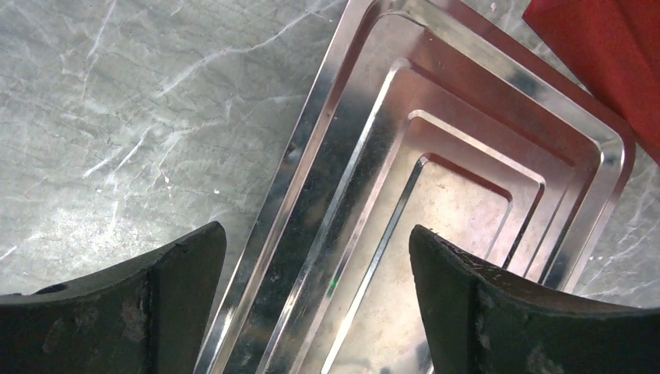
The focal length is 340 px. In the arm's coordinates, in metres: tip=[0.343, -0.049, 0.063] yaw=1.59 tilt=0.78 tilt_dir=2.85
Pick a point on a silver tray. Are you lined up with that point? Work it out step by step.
Silver tray: at (452, 140)
Going straight down, the gripper lands at: (291, 203)
Error right in the picture ≈ 0.109 m
Error up in the picture ≈ 0.038 m
Picture right, in the arm's axes = (cos(yaw), sin(yaw)) = (cos(1.59), sin(1.59)) = (-0.019, 1.000)
Picture up, in the arm's axes = (-sin(yaw), cos(yaw)) = (-1.000, -0.019)
Move = error right · picture right + error up · picture up = 0.109 · (-0.019, 1.000) + 0.038 · (-1.000, -0.019) = (-0.040, 0.108) m
Goal = tip + move = (0.343, -0.049) + (-0.040, 0.108) = (0.303, 0.059) m
Distance to move = √((-0.040)² + 0.108²) = 0.115 m
Lined up (within 0.02 m)? 0.115 ≥ 0.02, so no
